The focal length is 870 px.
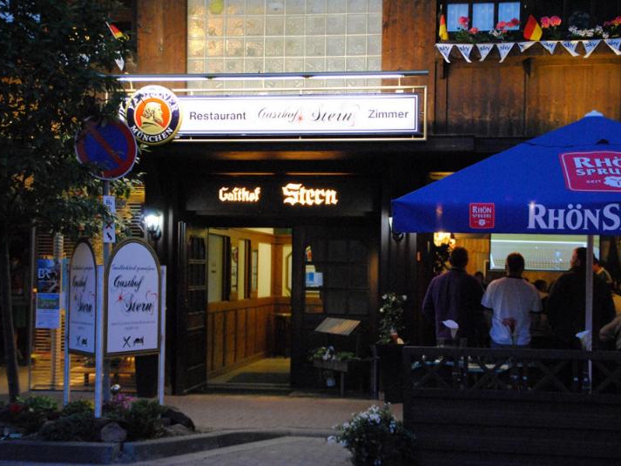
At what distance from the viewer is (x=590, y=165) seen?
272 inches

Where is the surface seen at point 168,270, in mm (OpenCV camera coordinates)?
(-1987, 524, 12187)

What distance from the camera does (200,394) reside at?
12474mm

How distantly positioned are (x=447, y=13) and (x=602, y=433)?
23.0 ft

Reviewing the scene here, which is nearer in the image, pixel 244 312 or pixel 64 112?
pixel 64 112

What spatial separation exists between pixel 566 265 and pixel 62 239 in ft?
23.8

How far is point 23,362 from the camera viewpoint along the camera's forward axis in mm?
14423

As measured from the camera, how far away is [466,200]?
6718mm

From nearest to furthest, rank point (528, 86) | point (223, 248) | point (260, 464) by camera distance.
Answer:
point (260, 464) < point (528, 86) < point (223, 248)

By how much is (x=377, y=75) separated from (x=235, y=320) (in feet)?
18.1

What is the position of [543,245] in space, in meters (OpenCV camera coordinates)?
(3.32, 0.17, 12.37)

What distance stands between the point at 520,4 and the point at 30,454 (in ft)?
27.3

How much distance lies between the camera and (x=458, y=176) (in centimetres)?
711

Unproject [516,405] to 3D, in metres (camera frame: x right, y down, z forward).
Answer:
(1.55, 1.30, 6.55)

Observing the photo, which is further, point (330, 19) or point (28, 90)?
point (330, 19)

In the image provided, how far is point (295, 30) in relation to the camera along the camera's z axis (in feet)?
39.9

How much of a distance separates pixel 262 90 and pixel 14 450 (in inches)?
228

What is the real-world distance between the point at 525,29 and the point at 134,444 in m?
7.22

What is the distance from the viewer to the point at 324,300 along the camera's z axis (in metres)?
12.5

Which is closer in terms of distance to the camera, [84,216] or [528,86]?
[84,216]

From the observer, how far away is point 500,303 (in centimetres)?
897

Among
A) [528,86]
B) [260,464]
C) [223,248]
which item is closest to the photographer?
[260,464]

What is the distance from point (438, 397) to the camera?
21.9 ft
